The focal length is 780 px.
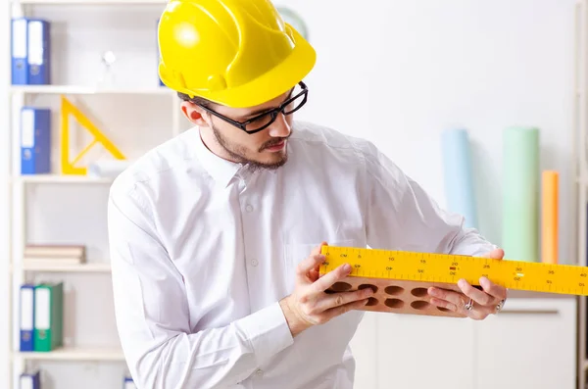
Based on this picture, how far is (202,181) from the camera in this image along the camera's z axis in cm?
169

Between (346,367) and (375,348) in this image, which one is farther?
(375,348)

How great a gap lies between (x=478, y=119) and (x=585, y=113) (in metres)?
0.46

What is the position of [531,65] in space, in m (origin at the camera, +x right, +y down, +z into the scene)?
(1.09, -0.59, 3.57)

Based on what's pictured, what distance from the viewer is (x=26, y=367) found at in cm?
371

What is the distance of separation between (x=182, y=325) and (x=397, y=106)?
86.8 inches

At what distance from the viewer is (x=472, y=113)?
3594mm

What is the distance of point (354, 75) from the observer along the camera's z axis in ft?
11.8

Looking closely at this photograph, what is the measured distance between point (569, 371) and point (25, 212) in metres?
2.51

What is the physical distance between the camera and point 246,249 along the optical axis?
5.48ft

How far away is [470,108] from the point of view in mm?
3594

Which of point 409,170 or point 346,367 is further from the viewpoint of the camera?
point 409,170

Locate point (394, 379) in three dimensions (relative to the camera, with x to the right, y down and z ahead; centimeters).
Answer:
(42, 77, 324)

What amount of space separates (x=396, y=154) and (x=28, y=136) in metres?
1.66

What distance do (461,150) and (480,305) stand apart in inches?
78.4

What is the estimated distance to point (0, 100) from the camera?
3.68 metres

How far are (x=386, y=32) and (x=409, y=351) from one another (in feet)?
4.74

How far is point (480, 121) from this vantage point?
3594 millimetres

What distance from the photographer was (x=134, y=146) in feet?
12.0

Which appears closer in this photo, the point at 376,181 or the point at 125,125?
the point at 376,181

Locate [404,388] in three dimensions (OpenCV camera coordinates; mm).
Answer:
(459, 808, 3236)
